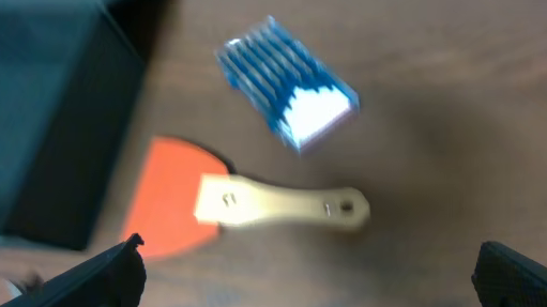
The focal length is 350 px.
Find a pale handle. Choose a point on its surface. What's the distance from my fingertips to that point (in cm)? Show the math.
Where the fingertips would meet: pixel (305, 271), depth ~ 9.5 cm
Pale handle: pixel (239, 202), depth ~ 26.2 cm
Forward = object depth - fingertip depth = 26.2 - 9.5 = 16.7 cm
Right of the fingertips ~ -5.0 cm
Down from the fingertips ~ 1.0 cm
Straight-line distance = sqrt(forward**2 + right**2 + down**2) = sqrt(16.7**2 + (-5.0)**2 + 1.0**2) = 17.5 cm
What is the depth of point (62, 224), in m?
0.241
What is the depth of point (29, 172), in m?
0.211
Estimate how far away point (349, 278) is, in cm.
24.8
